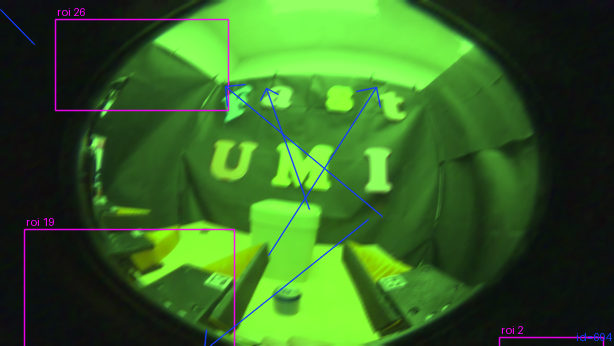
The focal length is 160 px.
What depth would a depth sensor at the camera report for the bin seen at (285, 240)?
40.0 centimetres
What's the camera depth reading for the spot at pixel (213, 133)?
95.2 centimetres
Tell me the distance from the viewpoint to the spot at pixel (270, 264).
39.9 centimetres
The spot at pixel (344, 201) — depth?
88.5 centimetres
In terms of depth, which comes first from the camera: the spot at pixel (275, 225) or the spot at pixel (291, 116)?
the spot at pixel (275, 225)
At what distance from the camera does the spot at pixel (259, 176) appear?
93.7 centimetres
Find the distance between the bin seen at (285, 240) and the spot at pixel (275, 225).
5.8 centimetres
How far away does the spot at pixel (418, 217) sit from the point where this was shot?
77.7 centimetres
